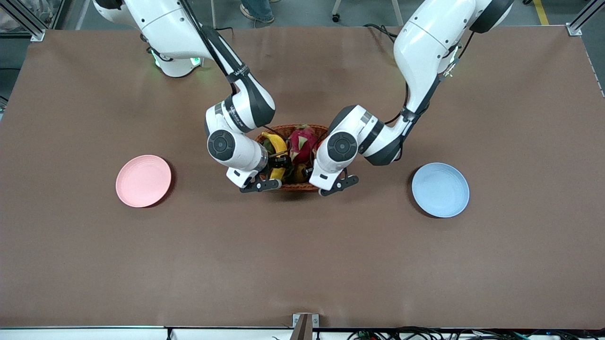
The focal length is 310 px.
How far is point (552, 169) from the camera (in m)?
1.130
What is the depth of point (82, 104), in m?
1.258
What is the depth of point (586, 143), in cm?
116.0
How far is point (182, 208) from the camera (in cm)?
110.0
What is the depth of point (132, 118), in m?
1.232
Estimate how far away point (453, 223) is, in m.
1.062
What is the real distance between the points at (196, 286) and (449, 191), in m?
0.925
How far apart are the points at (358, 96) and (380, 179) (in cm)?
36.4
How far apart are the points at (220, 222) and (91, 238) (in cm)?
43.3
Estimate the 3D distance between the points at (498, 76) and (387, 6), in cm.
149.6
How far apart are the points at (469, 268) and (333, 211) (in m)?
0.473
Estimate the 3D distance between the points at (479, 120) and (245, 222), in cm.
97.6
